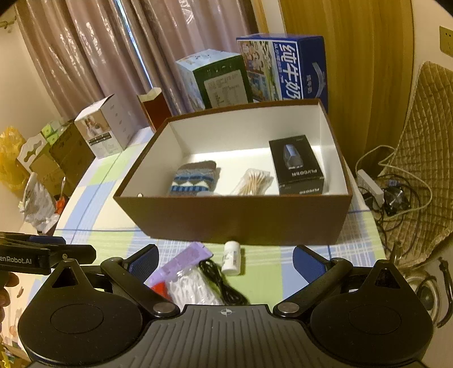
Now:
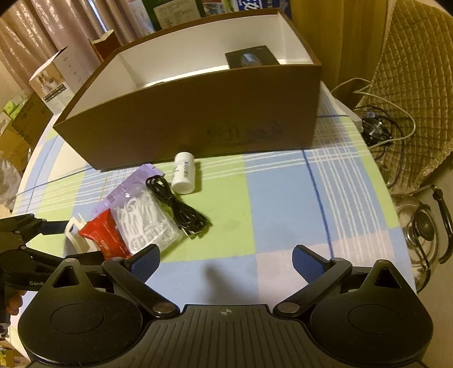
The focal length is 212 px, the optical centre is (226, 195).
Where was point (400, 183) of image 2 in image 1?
[414, 250]
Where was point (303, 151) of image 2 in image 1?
[329, 247]
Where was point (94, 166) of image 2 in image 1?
[144, 232]
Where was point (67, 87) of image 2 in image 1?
[112, 136]
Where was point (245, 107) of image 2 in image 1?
[288, 219]
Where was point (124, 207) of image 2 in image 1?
[178, 282]
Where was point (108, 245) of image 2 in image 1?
hidden
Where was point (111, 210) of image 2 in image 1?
[166, 282]
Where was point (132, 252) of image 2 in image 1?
hidden
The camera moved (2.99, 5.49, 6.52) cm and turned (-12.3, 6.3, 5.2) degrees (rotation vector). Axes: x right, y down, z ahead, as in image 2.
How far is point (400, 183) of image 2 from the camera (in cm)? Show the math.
In image 1: (414, 250)
Lens distortion: too large to triangulate
Estimated depth ≈ 50.0 cm
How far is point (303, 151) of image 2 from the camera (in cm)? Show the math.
In image 1: (329, 247)
Lens distortion: too large to triangulate
Estimated depth ≈ 24.6 cm
